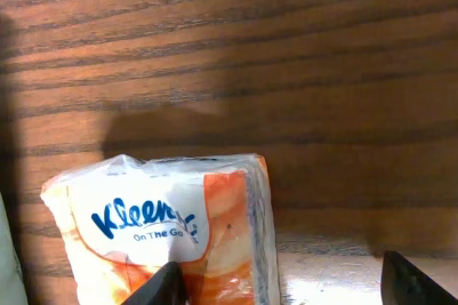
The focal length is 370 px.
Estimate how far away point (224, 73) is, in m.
0.10
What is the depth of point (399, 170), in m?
0.10
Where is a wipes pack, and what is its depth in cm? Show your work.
Position in the image: (147, 214)
Edges: (69, 261), (275, 256)
Apparent span = √((275 - 69)² + (261 - 256)²) = 206 px
Real span ≈ 5.5 cm
Depth = focal length · real span / apparent span = 370 · 5.5 / 206 = 9.9 cm
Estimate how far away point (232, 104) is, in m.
0.10
